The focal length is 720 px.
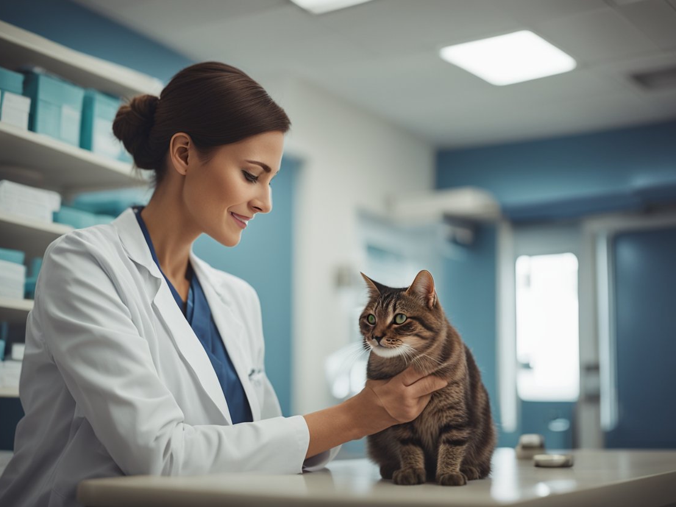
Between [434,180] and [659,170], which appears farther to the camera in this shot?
[434,180]

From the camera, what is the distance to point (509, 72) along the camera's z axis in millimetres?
3863

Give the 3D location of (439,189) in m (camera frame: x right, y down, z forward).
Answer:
(0.75, -0.48, 5.39)

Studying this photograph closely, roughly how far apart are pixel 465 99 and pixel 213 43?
5.17 ft

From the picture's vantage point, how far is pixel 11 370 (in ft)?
7.14

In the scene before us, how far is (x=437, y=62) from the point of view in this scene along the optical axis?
3.74 meters

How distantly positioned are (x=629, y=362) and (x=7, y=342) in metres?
3.78

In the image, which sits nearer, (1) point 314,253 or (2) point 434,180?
(1) point 314,253

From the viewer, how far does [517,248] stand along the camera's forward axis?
5.14 m

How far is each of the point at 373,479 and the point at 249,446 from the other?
205 millimetres

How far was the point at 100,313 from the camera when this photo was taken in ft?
3.68

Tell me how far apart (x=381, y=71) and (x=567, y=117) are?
1.39m

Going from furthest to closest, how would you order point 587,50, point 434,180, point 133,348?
point 434,180
point 587,50
point 133,348

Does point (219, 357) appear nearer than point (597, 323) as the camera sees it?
Yes

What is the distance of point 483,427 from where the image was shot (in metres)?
1.22

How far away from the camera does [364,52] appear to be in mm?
3657

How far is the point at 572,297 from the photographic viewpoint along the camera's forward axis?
16.0 feet

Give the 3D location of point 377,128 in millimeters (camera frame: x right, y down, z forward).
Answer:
(262, -825, 4778)

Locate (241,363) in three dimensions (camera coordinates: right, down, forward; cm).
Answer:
(-20, 23, 148)

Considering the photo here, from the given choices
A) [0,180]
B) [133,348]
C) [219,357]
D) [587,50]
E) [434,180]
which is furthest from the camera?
[434,180]

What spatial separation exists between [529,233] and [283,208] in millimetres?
1989

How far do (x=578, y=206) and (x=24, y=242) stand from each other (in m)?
3.57

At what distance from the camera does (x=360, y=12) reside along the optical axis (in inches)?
125
